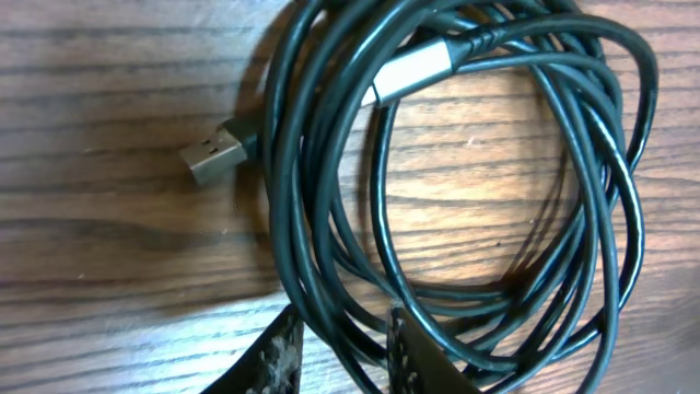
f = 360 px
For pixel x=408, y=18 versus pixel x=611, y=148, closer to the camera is pixel x=408, y=18.
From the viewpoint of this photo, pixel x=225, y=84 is 9.0 cm away.
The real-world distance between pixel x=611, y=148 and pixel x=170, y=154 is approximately 14.7 cm.
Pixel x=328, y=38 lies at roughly 8.9 cm from the camera.
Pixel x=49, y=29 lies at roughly 7.5 cm from the camera.
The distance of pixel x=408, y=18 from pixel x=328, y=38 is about 2.1 cm.
